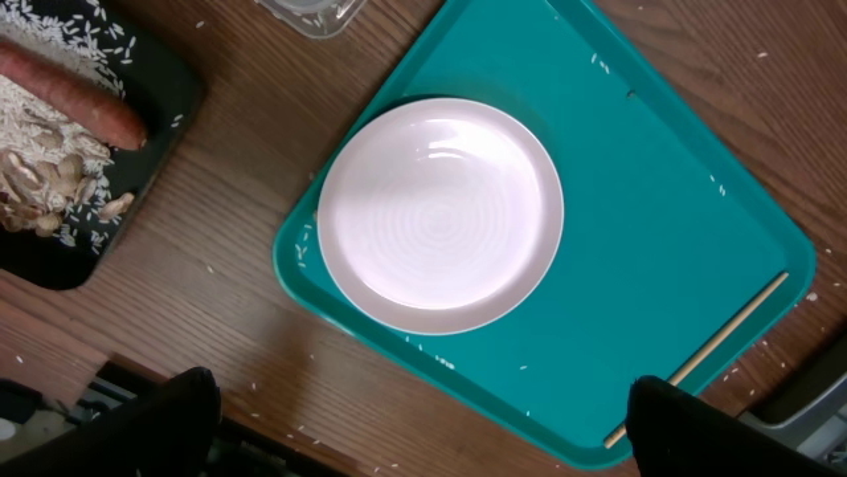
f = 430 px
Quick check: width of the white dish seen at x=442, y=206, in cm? ~19 cm
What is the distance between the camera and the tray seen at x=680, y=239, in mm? ~375 mm
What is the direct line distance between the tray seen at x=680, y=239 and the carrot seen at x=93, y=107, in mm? ~450 mm
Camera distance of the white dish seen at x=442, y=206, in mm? ~336 mm
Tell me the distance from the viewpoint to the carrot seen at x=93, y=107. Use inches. ~10 in
